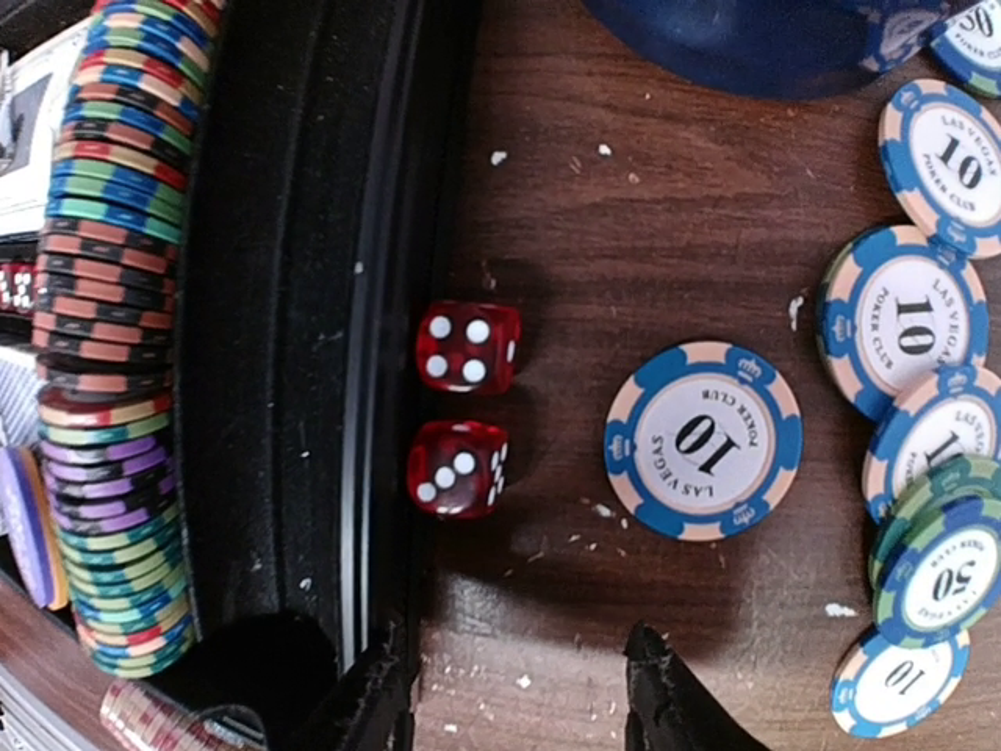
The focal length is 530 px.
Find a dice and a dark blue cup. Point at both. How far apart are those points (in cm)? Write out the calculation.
Dice: pixel (457, 457), depth ~ 9.4 cm
Dark blue cup: pixel (756, 47), depth ~ 6.7 cm
Difference across the image ~ 8.2 cm
Depth difference = 9.4 - 6.7 = 2.7 cm
Straight-line distance = sqrt(difference across the image**2 + depth difference**2) = sqrt(8.2**2 + 2.7**2) = 8.6 cm
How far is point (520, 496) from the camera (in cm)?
10.9
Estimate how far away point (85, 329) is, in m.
0.082
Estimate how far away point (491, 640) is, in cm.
11.4
